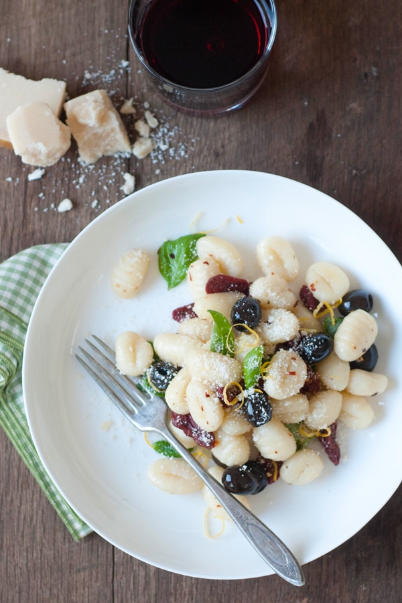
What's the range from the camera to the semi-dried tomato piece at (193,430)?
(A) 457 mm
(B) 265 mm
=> (A) 457 mm
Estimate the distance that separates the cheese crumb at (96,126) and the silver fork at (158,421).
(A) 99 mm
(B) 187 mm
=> (B) 187 mm
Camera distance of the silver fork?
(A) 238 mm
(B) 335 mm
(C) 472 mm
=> (C) 472 mm
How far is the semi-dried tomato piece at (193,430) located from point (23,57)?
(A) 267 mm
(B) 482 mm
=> (A) 267 mm
